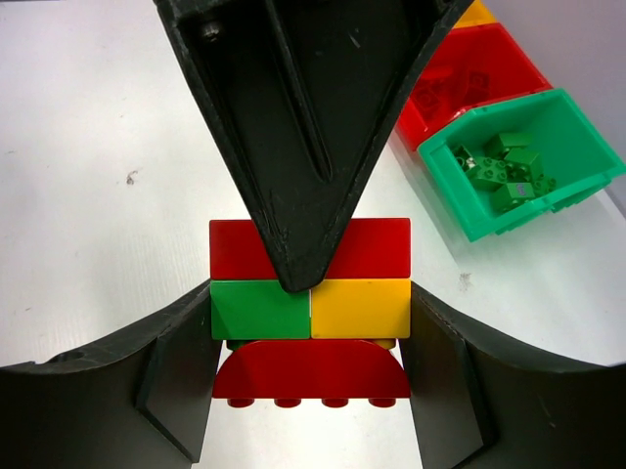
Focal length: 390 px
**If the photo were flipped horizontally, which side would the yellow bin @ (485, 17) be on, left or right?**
left

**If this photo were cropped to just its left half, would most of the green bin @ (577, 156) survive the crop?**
no

